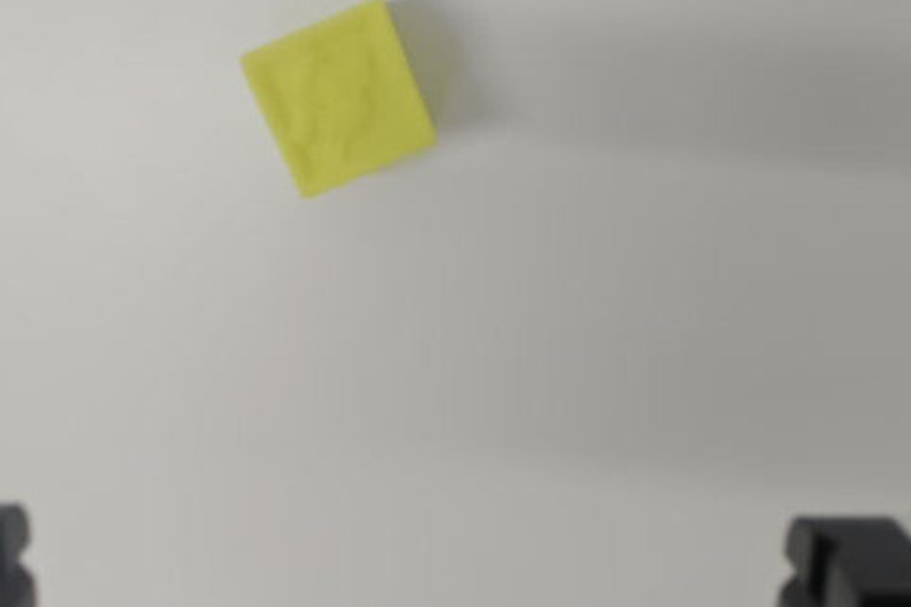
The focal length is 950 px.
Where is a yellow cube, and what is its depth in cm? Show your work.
Position in the image: (335, 89)
Edge pixels: (310, 27), (373, 170)
Size in pixels = sqrt((373 - 310)**2 + (170 - 27)**2) = 156 px
Actual size ~ 5.3 cm
Depth = focal length * actual size / size in pixels = 950 * 5.3 / 156 = 32.3 cm
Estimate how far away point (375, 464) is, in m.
0.42
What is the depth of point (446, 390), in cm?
41.5
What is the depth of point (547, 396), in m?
0.41
